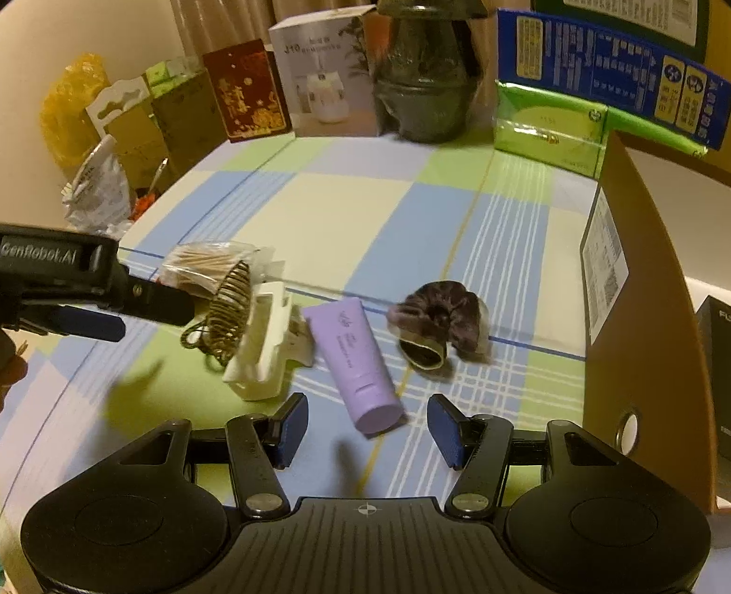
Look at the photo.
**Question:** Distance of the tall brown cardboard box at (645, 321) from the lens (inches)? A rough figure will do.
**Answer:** 5 inches.

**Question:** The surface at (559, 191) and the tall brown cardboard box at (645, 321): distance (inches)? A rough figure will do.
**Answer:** 10 inches.

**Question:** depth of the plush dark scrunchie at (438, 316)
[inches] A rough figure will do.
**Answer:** 8 inches.

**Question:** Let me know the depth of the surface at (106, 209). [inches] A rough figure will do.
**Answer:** 34 inches.

